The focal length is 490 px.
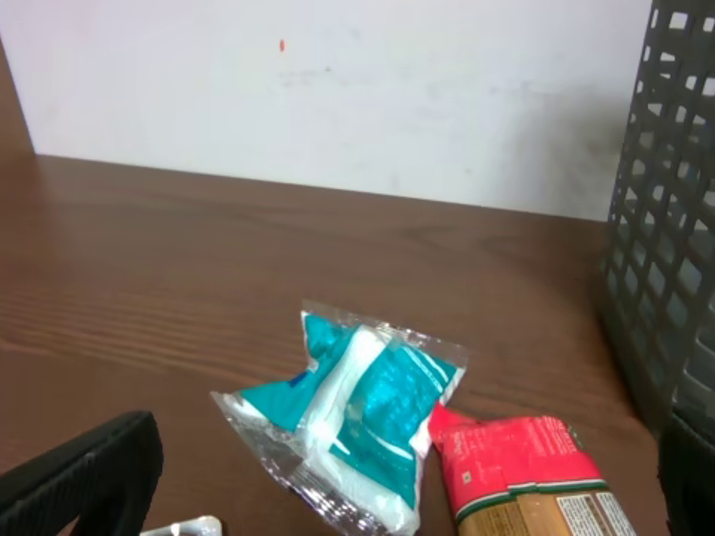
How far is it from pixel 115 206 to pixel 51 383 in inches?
11.00

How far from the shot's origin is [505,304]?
42.4 centimetres

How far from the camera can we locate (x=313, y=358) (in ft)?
0.975

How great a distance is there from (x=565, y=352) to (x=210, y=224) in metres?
0.374

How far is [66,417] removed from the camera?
0.303m

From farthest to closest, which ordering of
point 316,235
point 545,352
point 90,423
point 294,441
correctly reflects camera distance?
point 316,235 > point 545,352 > point 90,423 > point 294,441

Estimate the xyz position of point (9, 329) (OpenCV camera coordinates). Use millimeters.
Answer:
(-256, 46, 372)

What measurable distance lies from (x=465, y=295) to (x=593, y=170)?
0.849 feet

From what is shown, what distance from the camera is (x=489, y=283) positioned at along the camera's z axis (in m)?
0.452

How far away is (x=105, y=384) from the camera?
0.328 metres

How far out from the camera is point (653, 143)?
0.299 m

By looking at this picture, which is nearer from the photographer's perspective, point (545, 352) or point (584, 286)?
point (545, 352)

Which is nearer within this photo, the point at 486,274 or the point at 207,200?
the point at 486,274

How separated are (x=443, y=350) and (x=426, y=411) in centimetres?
7.2

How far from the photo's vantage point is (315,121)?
588 mm

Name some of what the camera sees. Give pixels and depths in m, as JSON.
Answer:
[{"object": "red pack", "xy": [528, 469], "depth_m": 0.238}, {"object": "blue-and-white pack", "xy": [355, 410], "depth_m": 0.251}]

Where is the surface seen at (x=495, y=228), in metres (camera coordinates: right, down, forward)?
(0.160, -0.046, 0.552)

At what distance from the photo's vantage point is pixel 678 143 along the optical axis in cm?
26.8
